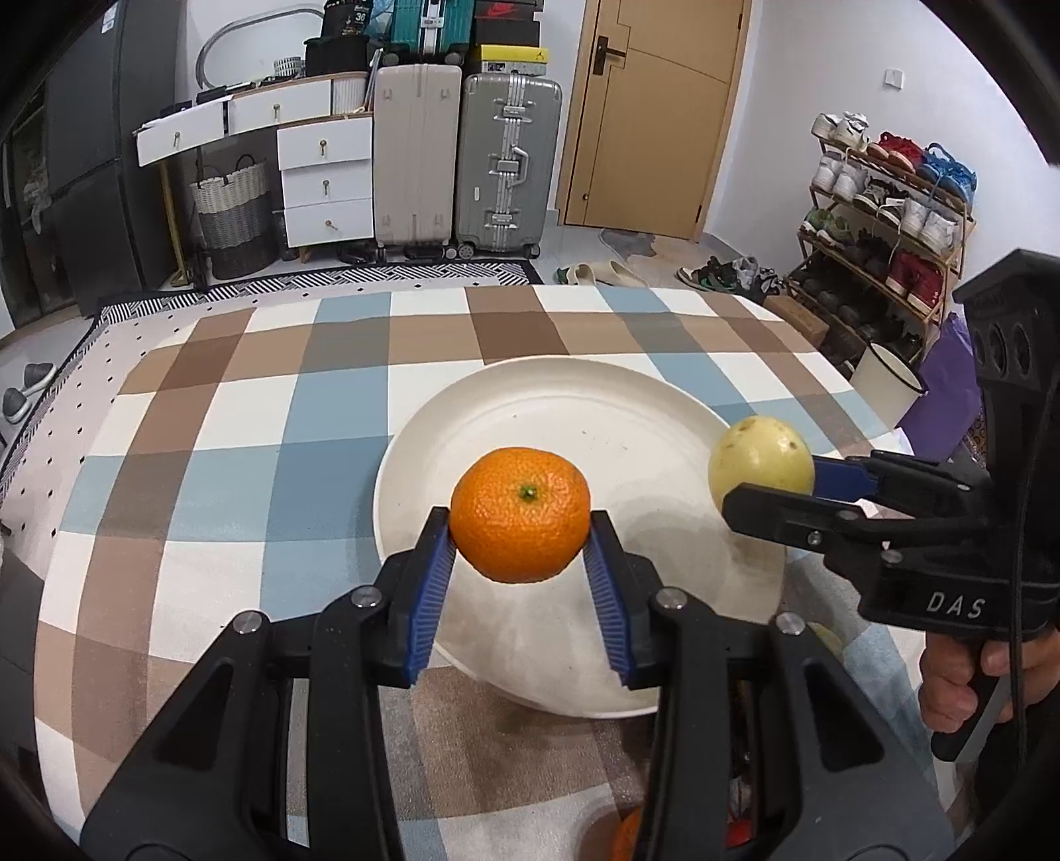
the orange at (521,503), width 4 centimeters.
